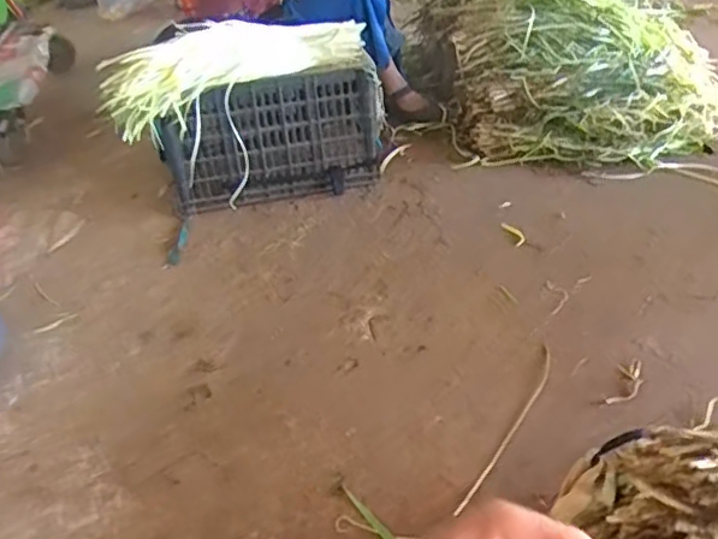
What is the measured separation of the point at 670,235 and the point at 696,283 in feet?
0.590

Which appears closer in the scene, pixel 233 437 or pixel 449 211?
pixel 233 437

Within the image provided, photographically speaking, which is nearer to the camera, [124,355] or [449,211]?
[124,355]

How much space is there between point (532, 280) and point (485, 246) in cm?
15.7

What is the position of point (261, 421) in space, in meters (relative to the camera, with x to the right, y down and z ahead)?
(-0.155, 0.241, 1.090)

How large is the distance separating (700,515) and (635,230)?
3.235ft

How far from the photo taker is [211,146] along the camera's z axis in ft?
5.413

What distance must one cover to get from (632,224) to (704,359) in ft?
1.432

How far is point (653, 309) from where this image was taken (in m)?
1.238

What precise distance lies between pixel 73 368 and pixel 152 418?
0.755ft

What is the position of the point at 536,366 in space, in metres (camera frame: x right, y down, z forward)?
(0.290, 0.158, 1.138)

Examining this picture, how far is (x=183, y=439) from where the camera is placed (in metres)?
1.070

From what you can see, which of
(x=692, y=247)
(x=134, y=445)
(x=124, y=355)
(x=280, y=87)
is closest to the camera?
(x=134, y=445)

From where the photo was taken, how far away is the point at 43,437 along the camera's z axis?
110.1 centimetres

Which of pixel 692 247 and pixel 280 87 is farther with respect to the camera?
pixel 280 87

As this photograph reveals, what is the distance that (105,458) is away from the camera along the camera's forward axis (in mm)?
1051

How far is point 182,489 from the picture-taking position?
3.274 ft

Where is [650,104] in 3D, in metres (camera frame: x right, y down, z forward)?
(0.749, -0.426, 1.806)

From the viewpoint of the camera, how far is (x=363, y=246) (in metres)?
1.459

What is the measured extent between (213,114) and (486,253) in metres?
0.708

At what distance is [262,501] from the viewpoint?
3.240ft

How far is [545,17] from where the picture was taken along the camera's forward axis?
6.426 feet

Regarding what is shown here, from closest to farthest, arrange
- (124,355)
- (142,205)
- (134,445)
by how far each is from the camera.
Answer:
(134,445), (124,355), (142,205)
